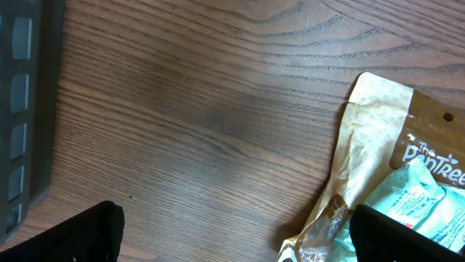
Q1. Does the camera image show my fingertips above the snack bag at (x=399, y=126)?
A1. No

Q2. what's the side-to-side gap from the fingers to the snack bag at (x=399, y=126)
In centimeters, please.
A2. 13.5 right

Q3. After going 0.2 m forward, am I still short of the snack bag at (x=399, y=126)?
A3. No

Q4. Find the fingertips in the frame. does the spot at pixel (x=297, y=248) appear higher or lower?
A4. Lower

